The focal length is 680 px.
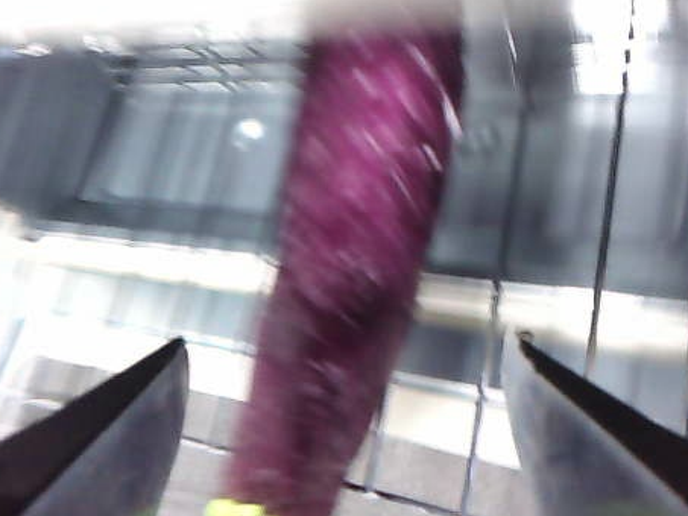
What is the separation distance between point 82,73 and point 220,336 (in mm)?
131

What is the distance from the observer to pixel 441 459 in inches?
9.29

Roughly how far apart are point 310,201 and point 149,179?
150 mm

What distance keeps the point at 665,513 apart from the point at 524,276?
16.1 centimetres

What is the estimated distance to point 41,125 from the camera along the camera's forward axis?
0.286 metres

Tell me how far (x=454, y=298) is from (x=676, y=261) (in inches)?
2.89

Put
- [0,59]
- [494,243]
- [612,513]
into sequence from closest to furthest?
[612,513] → [494,243] → [0,59]

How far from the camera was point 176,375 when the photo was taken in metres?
0.120

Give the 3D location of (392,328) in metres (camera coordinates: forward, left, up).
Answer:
(0.161, -0.011, -0.017)

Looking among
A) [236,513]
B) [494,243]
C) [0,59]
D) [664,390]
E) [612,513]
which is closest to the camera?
[612,513]

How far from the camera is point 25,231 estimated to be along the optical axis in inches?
11.39

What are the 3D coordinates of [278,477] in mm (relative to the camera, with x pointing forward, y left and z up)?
(152, 14, -48)

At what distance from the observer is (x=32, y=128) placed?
28.3 centimetres

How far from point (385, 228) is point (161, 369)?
0.207 ft

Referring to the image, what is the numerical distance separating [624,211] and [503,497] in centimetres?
10.2

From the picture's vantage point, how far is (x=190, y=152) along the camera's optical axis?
28.8 cm

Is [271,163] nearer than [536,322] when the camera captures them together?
No

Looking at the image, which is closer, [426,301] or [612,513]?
[612,513]

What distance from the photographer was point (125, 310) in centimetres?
29.0

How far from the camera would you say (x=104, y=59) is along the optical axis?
11.66 inches

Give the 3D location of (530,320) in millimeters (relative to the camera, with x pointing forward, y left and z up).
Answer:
(234, -64, -21)

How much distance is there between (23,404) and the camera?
1.037 ft

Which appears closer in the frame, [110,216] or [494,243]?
[494,243]
